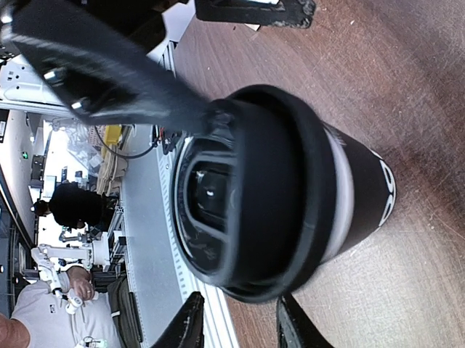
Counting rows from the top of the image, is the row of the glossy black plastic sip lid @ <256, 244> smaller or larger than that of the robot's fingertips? Smaller
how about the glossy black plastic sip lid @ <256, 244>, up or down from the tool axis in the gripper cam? Up
